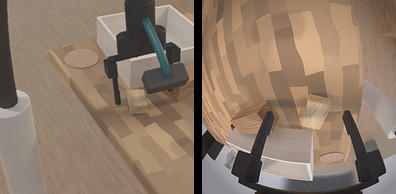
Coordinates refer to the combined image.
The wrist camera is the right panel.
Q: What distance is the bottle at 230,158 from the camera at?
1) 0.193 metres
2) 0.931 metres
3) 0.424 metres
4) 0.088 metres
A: 1
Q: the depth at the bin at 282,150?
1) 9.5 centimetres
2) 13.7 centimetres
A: 2
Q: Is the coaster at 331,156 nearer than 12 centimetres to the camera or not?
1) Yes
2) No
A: 2
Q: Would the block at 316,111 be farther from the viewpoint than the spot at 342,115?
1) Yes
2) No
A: 2
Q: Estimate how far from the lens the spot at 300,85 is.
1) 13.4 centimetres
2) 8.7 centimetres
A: 1
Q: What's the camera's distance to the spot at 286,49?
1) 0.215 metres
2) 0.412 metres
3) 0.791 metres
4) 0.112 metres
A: 4
